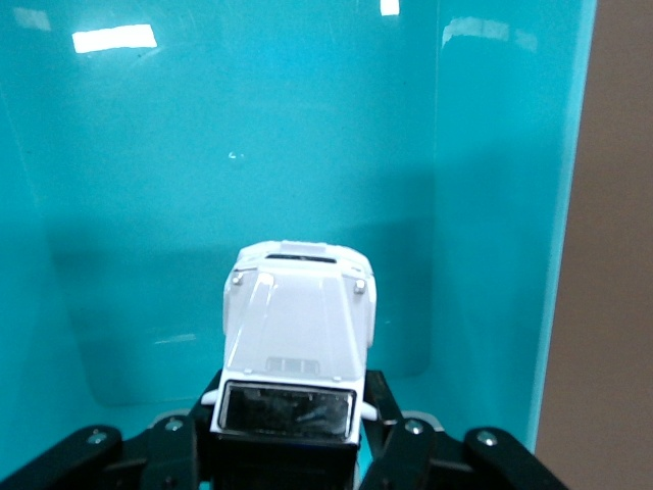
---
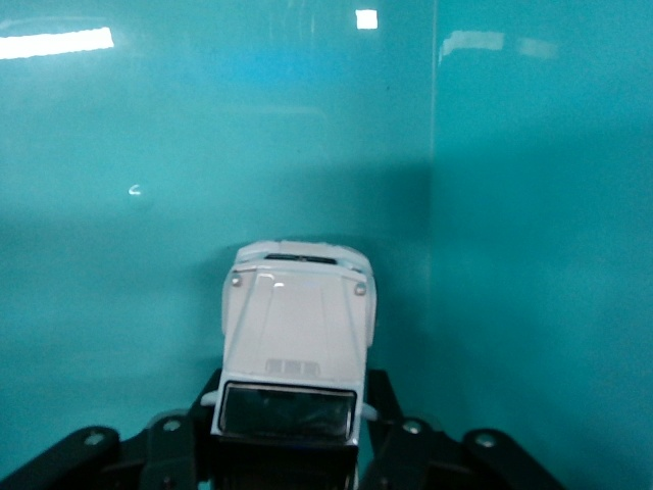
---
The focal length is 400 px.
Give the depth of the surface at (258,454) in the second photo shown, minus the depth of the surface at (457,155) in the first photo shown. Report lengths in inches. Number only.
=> -3.5
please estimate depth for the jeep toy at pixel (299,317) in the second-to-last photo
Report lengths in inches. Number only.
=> 4.9
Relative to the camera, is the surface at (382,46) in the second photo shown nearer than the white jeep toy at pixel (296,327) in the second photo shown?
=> No.
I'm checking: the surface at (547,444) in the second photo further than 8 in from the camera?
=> No.
